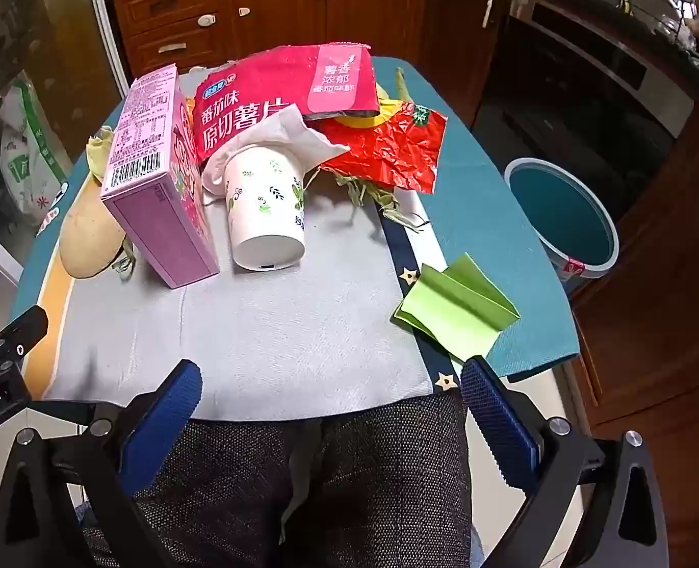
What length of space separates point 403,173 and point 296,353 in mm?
163

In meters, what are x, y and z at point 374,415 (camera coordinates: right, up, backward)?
(0.019, -0.093, -0.207)

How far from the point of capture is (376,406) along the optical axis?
18.8cm

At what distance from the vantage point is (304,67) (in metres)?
0.226

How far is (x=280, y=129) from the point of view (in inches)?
7.88

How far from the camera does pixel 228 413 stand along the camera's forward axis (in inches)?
7.12

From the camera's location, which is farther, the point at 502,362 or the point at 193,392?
the point at 502,362

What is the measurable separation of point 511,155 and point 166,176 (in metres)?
0.891

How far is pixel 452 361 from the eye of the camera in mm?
205

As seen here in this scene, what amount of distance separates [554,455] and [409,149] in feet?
0.780

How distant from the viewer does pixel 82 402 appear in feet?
0.517

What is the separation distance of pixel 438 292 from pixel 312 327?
9.9cm

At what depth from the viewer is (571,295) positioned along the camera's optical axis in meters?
0.615

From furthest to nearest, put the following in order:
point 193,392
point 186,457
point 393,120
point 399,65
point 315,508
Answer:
point 399,65, point 393,120, point 315,508, point 186,457, point 193,392

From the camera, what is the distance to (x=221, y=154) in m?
0.230

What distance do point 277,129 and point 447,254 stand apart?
170 millimetres

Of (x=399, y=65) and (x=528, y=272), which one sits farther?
(x=399, y=65)

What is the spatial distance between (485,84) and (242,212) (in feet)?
3.061

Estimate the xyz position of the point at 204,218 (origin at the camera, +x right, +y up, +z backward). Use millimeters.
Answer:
(-118, 53, -233)

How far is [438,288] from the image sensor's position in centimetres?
23.2

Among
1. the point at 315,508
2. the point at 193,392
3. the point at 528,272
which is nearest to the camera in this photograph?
the point at 193,392

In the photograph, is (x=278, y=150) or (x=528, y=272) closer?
(x=278, y=150)

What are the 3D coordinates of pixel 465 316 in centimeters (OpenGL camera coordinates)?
(8.8, -2.5, -22.5)
